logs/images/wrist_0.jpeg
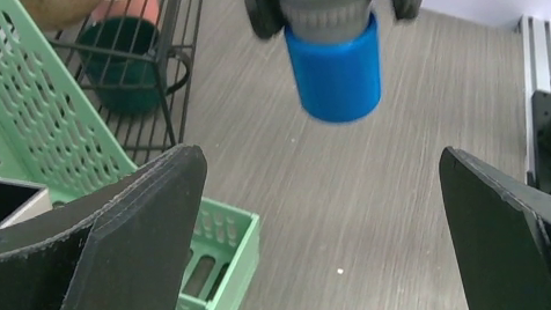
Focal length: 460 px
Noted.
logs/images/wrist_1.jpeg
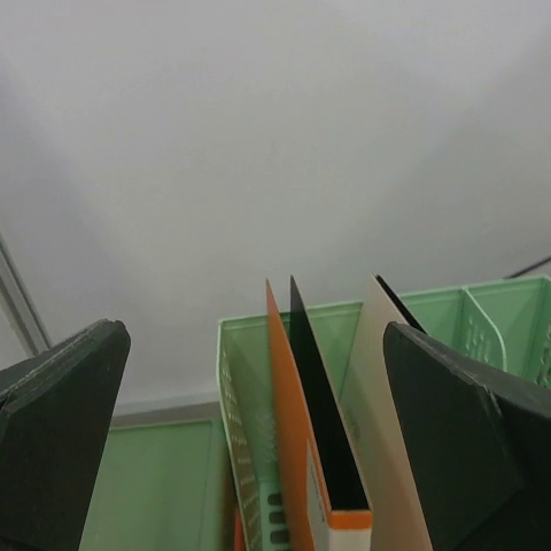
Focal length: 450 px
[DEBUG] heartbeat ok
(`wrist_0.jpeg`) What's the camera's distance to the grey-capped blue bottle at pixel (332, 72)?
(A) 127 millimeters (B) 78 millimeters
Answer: (A)
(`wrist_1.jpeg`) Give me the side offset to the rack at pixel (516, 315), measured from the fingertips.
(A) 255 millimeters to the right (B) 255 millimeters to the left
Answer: (A)
